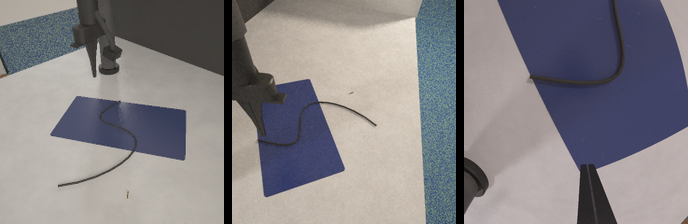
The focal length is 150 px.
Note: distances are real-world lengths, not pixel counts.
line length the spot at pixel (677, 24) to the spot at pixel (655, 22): 3.8 centimeters.
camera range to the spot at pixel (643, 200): 26.6 centimeters.
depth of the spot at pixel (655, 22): 16.5 centimeters.
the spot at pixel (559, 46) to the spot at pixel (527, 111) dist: 9.3 centimeters.
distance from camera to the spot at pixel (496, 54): 17.5 centimeters.
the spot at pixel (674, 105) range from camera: 20.2 centimeters.
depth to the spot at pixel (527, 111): 20.0 centimeters.
